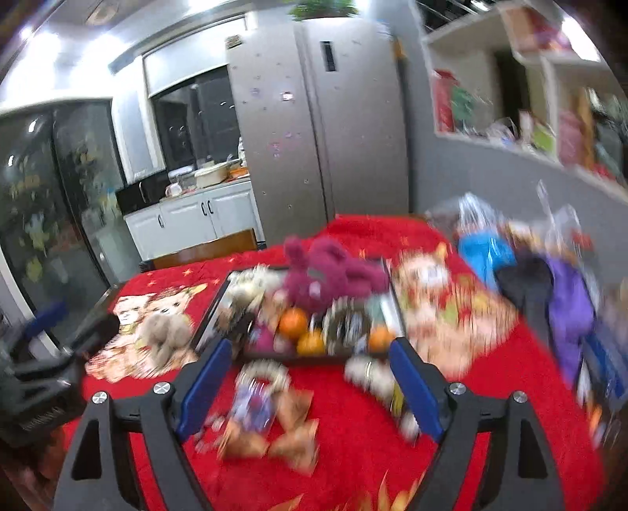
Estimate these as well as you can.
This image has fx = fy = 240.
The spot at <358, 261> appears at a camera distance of 413mm.
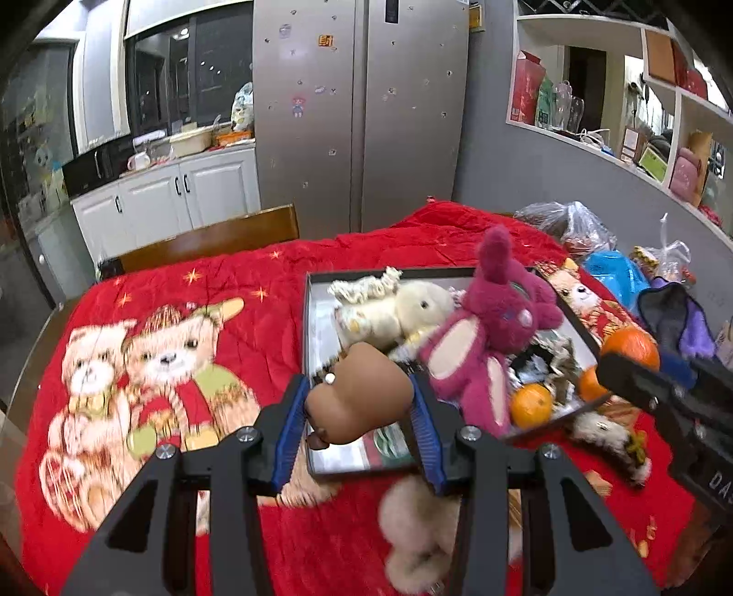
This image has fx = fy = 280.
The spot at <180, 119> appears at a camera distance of 1290mm.
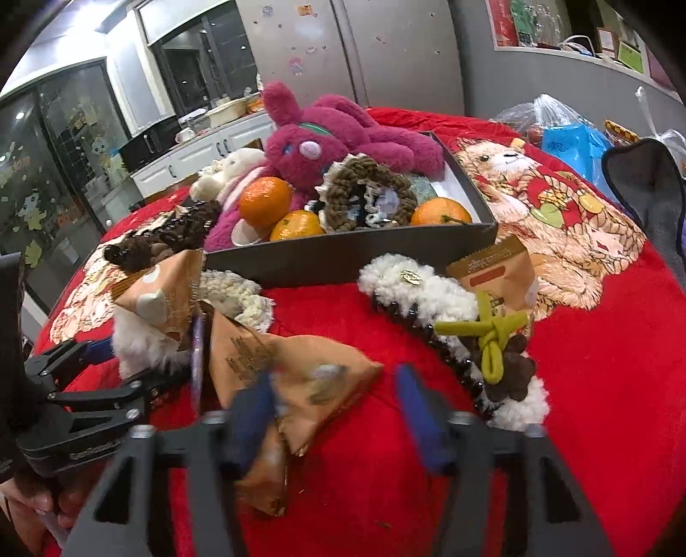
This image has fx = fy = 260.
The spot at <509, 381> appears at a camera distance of 78mm.
